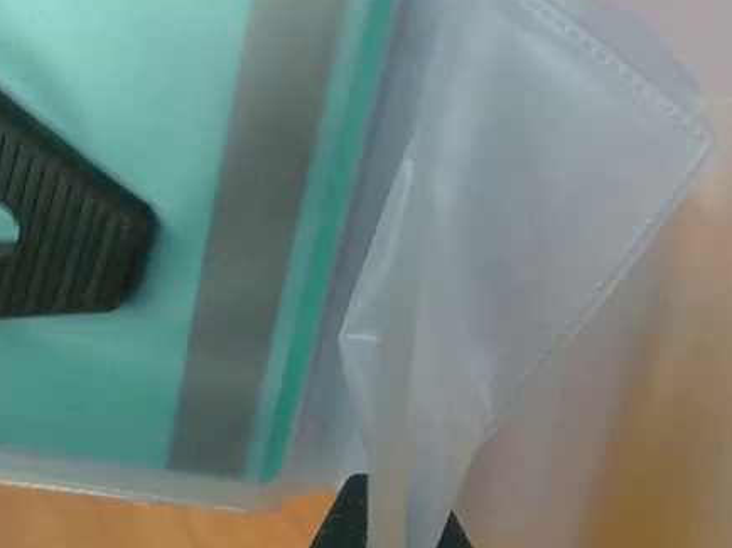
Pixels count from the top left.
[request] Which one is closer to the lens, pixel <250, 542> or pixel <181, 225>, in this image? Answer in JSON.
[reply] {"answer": "pixel <181, 225>"}
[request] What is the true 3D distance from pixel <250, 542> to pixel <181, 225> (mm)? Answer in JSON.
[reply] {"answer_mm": 267}
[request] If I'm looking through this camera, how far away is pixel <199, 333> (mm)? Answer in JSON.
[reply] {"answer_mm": 101}
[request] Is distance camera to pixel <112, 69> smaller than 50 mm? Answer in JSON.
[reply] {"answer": false}
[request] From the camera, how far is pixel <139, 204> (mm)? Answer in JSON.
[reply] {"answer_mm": 92}
